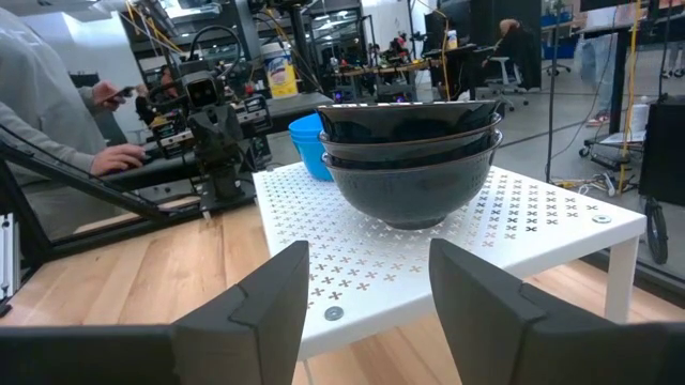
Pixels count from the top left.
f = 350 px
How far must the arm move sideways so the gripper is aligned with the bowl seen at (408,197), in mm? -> right 29 mm
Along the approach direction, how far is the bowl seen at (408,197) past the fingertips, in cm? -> 9.0 cm
